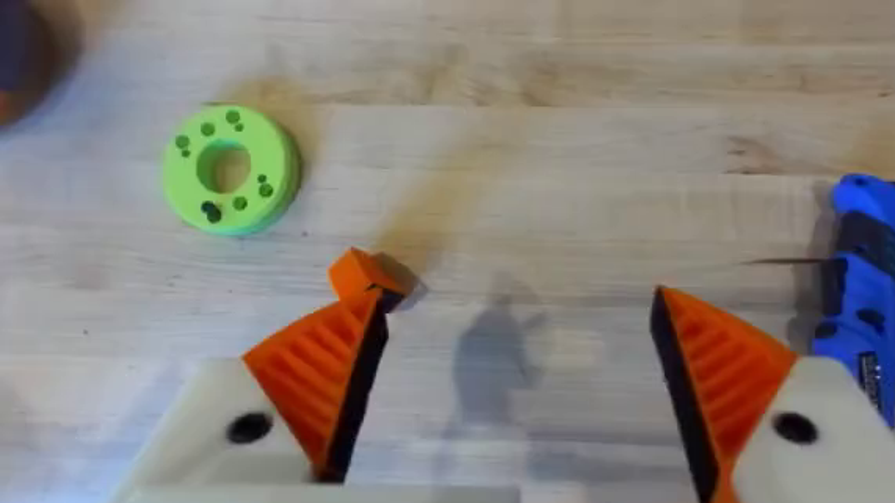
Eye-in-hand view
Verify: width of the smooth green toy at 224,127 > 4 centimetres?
yes
